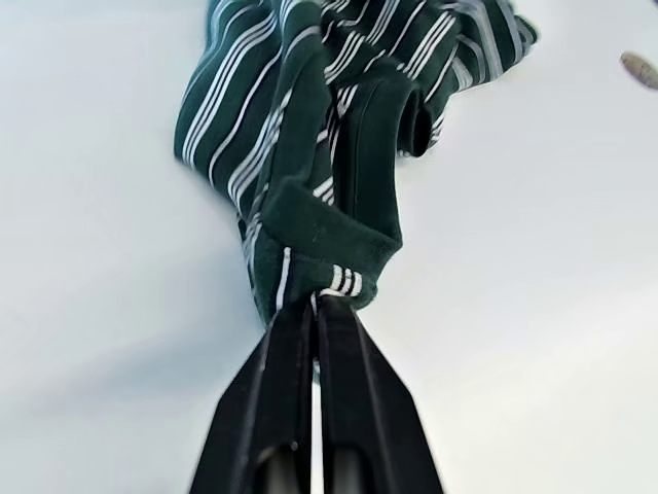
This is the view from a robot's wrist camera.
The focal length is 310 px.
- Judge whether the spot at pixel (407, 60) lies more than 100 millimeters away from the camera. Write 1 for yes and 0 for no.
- 1
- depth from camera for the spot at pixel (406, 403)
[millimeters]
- 61 millimeters
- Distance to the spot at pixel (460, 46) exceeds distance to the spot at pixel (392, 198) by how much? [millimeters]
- 66 millimeters
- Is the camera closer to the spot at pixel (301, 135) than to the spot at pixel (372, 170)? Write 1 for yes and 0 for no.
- 1
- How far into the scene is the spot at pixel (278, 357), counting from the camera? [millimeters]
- 68 millimeters
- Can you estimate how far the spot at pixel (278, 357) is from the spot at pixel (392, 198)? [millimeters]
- 120 millimeters
